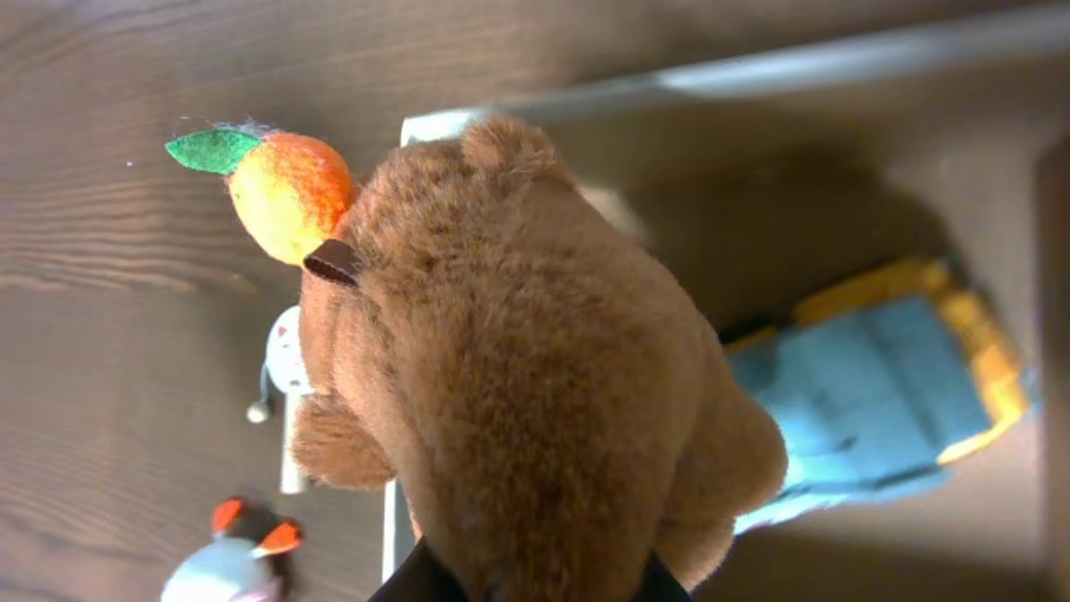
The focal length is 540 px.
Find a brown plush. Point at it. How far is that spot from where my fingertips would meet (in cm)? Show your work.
Where the fingertips would meet: pixel (528, 498), depth ≈ 9.5 cm
Brown plush: pixel (519, 367), depth ≈ 7.5 cm
Forward = object depth − fingertip depth = 7.5 − 9.5 = -2.0 cm
Right of the fingertips ≈ -0.1 cm
Down from the fingertips ≈ -2.5 cm
Total distance = √(forward² + right² + down²) = √((-2.0)² + (-0.1)² + (-2.5)²) = 3.2 cm
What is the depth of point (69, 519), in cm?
40.6
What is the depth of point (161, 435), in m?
0.36
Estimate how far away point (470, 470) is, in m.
0.07
